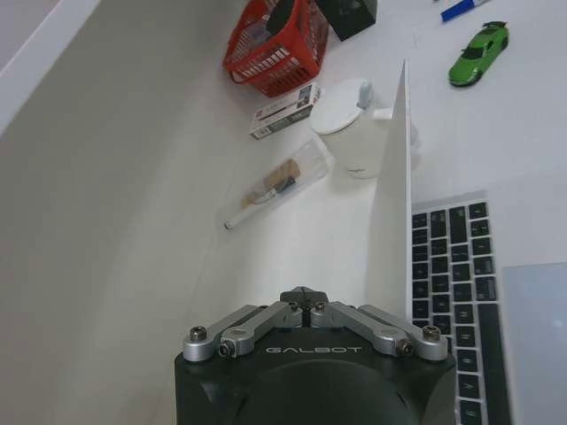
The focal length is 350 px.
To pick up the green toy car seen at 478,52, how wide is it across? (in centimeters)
Close to 3.9 centimeters.

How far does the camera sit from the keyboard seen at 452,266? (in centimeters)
Roughly 32.2 centimeters from the viewpoint.

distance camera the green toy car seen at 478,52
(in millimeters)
It's about 407 millimeters away.

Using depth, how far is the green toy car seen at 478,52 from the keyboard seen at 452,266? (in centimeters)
~26.5 centimeters

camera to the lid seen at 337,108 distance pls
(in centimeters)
I'd estimate 40.4 centimeters.

